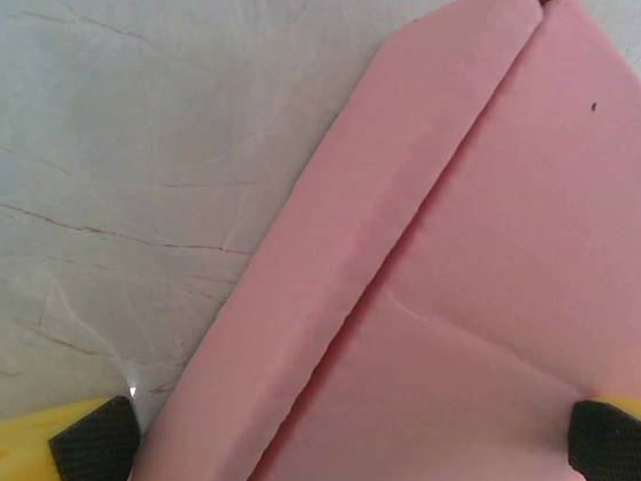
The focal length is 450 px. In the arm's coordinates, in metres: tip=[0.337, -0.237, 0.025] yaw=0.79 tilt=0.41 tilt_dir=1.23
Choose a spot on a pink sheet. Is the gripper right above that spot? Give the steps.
Pink sheet: pixel (556, 271)
Where the gripper would land: (354, 418)
Offset right in the picture ≈ 0.032 m
Offset up in the picture ≈ 0.033 m
Picture right, in the arm's axes = (cos(yaw), sin(yaw)) = (cos(0.79), sin(0.79)) = (0.704, 0.710)
Picture up, in the arm's axes = (-sin(yaw), cos(yaw)) = (-0.710, 0.704)
Move = offset right × picture right + offset up × picture up = 0.032 × (0.704, 0.710) + 0.033 × (-0.710, 0.704) = (-0.001, 0.046) m
New position = tip + move = (0.337, -0.237) + (-0.001, 0.046) = (0.336, -0.191) m
Length of the move = √((-0.001)² + 0.046²) = 0.046 m
Lined up (within 0.02 m)? 0.046 ≥ 0.02, so no
